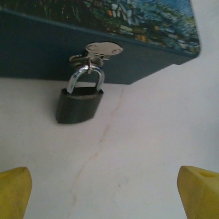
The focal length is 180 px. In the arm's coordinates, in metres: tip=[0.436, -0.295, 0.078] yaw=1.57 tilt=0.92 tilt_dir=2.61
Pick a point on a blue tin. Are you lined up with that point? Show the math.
Blue tin: pixel (23, 50)
Spot straight below the gripper: (66, 171)
Offset right in the image ~ -0.046 m
Offset up in the image ~ 0.061 m
Image right, in the arm's axes = (cos(yaw), sin(yaw)) = (cos(1.57), sin(1.57)) = (0.001, 1.000)
Image up, in the arm's axes = (-sin(yaw), cos(yaw)) = (-1.000, 0.001)
Move = offset right * image right + offset up * image up = -0.046 * (0.001, 1.000) + 0.061 * (-1.000, 0.001) = (-0.061, -0.046) m
Target = tip + move = (0.436, -0.295) + (-0.061, -0.046) = (0.375, -0.341) m
Length of the move = sqrt((-0.061)**2 + (-0.046)**2) = 0.076 m
Lined up (within 0.02 m)? 0.076 >= 0.02, so no
